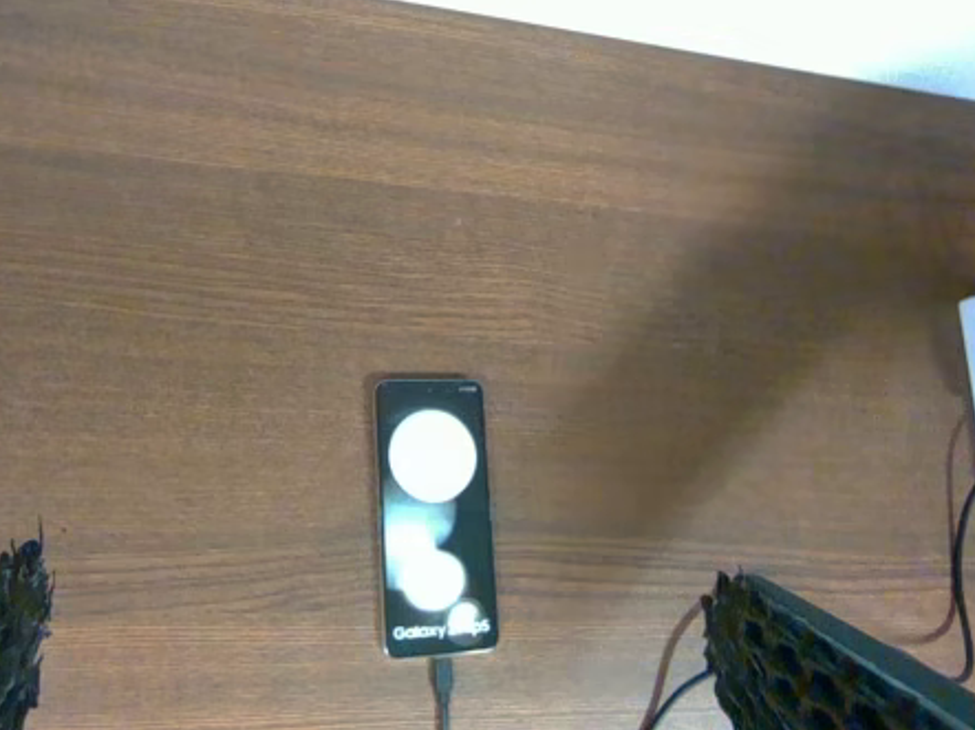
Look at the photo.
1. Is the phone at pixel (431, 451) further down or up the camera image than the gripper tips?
Up.
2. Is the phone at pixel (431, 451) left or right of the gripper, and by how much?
0.025 metres right.
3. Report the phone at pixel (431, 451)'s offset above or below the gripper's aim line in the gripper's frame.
0.180 metres down.
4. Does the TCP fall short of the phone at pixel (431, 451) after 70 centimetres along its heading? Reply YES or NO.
NO.
